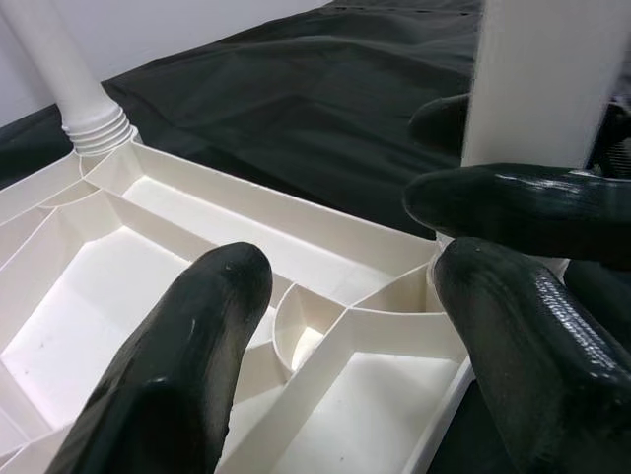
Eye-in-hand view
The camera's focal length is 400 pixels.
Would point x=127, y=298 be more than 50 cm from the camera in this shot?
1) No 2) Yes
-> 1) No
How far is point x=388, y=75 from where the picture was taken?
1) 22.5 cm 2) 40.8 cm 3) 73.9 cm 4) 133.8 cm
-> 2) 40.8 cm
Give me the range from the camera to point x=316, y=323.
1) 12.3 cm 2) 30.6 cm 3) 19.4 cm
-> 3) 19.4 cm
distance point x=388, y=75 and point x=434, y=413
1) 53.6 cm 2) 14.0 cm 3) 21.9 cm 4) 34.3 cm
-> 4) 34.3 cm
